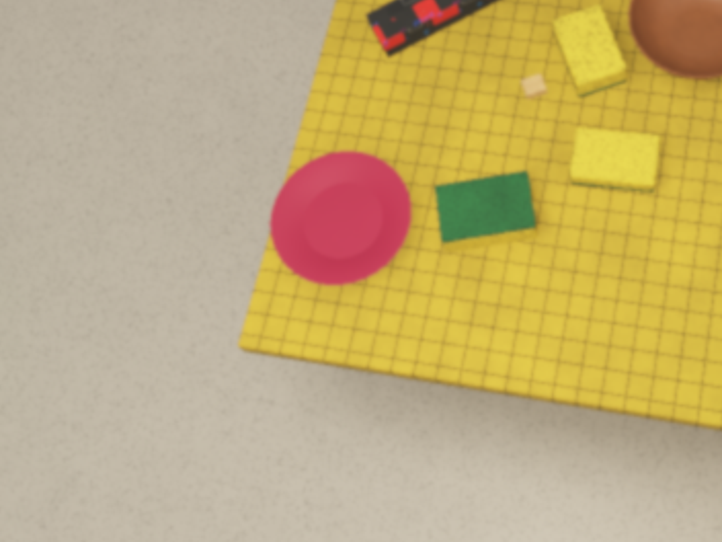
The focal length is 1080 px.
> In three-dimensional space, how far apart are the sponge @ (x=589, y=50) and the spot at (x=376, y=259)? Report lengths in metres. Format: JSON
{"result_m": 0.35}
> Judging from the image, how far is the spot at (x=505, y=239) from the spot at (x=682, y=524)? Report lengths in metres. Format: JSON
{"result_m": 0.82}
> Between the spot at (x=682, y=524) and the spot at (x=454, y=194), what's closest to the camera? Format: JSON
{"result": "spot at (x=454, y=194)"}
